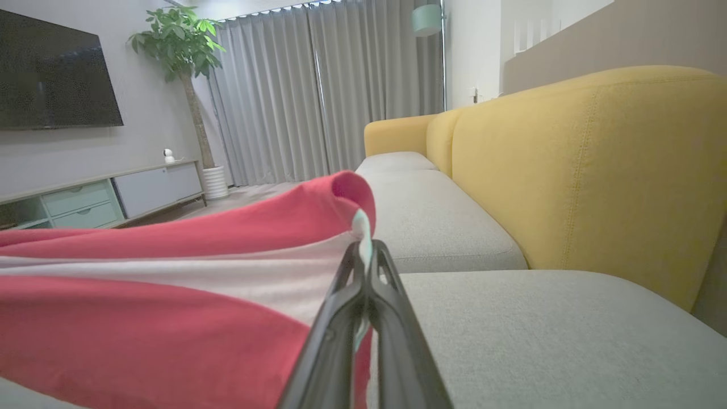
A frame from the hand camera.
point (483, 183) depth from viewpoint (centimetres): 97
depth at point (524, 218) (centimetres): 65
point (562, 297) z distance from camera (centimetres): 37
point (562, 297)–point (524, 218) distance (centimetres): 32
point (204, 130) to point (584, 151) dist (centimetres): 360
